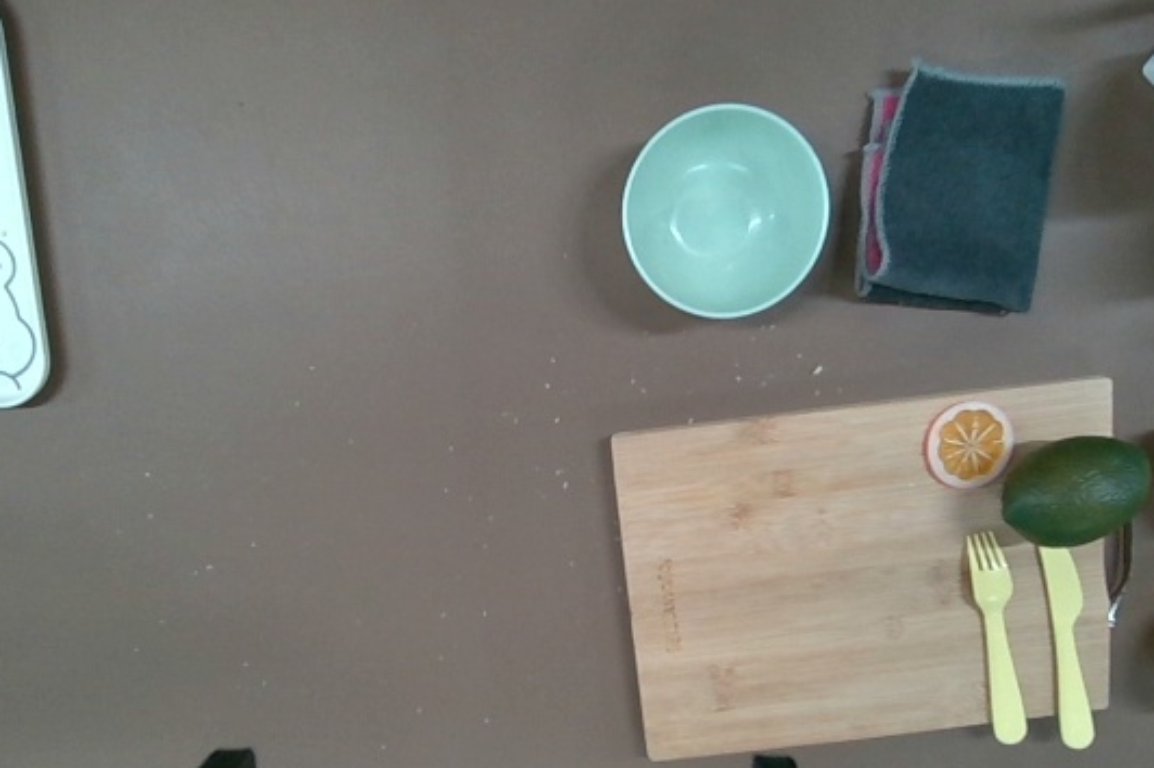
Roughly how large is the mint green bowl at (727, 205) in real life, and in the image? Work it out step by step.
True span ≈ 12.0 cm
Opposite edges: (725, 105), (725, 317)
Span in the image = 317 - 105 = 212 px
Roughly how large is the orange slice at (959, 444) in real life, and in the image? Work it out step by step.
True span ≈ 5.7 cm
Opposite edges: (925, 444), (1011, 444)
Span in the image = 1011 - 925 = 86 px
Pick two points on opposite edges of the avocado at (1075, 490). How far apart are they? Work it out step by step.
True span ≈ 6.6 cm
Opposite edges: (1075, 437), (1075, 545)
Span in the image = 545 - 437 = 108 px
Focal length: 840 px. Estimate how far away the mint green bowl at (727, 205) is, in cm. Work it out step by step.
Distance = focal length · true span / span in the image = 840 · 12.0 / 212 = 47.5 cm
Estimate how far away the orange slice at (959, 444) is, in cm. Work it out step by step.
Distance = focal length · true span / span in the image = 840 · 5.7 / 86 = 55.7 cm
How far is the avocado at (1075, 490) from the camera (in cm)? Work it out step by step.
Distance = focal length · true span / span in the image = 840 · 6.6 / 108 = 51.3 cm
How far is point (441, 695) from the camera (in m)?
0.603
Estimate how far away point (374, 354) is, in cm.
55.6
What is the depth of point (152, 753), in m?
0.616
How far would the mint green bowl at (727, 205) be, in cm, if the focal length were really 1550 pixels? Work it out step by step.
Distance = focal length · true span / span in the image = 1550 · 12.0 / 212 = 87.7 cm
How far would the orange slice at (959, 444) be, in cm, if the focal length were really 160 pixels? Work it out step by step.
Distance = focal length · true span / span in the image = 160 · 5.7 / 86 = 10.6 cm
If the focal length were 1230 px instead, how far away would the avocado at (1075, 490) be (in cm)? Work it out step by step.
Distance = focal length · true span / span in the image = 1230 · 6.6 / 108 = 75.2 cm
